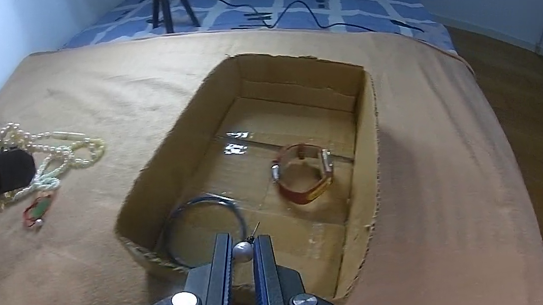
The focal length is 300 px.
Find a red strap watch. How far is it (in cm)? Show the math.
Position in the image: (302, 152)
Edges: (271, 174), (333, 174)
Apparent span = 333 - 271 = 62 px
Physical span ≈ 5.6 cm
Depth = focal length · physical span / apparent span = 300 · 5.6 / 62 = 27.1 cm
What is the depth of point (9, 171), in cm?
11.0
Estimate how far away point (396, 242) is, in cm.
23.2
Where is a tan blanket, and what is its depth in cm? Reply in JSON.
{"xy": [455, 261], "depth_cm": 20.7}
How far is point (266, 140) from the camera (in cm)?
32.9
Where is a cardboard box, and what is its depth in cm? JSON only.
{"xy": [255, 106], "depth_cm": 37.1}
